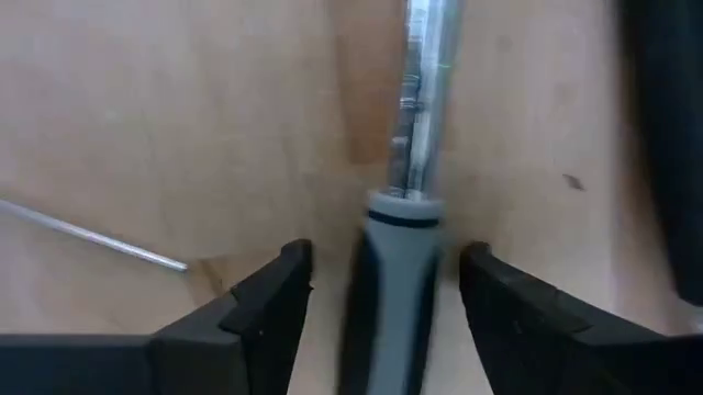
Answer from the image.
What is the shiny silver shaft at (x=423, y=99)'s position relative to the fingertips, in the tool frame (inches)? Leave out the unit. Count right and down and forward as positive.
(0.2, -1.9, -0.6)
